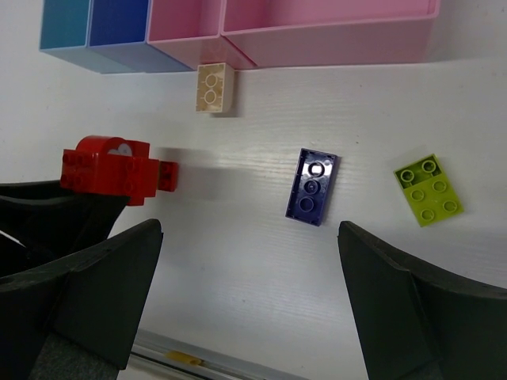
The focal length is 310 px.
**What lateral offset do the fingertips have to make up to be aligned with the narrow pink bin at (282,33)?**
right by 2.1 cm

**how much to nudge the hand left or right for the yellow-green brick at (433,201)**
right by 13.4 cm

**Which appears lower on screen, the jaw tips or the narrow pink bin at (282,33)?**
the jaw tips

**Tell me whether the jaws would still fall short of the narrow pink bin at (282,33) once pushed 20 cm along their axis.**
no

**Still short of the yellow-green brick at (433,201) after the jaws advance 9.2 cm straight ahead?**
no

